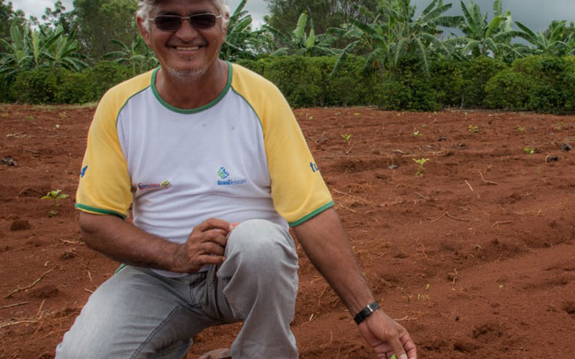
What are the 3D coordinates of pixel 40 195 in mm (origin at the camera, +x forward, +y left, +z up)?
(4990, 2068, -140)

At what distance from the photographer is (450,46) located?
16294 mm

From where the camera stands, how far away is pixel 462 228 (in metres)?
3.63

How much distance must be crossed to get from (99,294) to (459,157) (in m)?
5.02

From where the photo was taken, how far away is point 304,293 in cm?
288

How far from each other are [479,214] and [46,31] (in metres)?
22.3

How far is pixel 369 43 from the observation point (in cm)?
1553

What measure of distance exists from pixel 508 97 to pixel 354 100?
425 cm

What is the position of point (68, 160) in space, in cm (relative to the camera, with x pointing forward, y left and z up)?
(662, 244, 21)

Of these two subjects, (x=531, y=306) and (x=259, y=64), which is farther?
(x=259, y=64)

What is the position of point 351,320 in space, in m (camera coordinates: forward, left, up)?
(2.59, -0.30, -0.65)

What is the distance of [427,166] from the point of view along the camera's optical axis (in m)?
5.68

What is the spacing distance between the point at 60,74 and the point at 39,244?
17.4 metres

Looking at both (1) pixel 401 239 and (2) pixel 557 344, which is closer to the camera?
(2) pixel 557 344

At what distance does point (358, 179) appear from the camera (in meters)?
5.28

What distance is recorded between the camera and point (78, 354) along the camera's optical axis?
5.65 ft

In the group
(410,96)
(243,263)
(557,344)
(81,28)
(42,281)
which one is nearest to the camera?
(243,263)

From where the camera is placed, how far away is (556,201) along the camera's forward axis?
408cm

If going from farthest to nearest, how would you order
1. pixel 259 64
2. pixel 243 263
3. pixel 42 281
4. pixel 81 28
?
1. pixel 81 28
2. pixel 259 64
3. pixel 42 281
4. pixel 243 263

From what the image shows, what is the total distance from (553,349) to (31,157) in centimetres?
613

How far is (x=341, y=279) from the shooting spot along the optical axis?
1.69m

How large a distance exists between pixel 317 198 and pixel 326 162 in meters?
4.33

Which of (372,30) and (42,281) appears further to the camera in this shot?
(372,30)
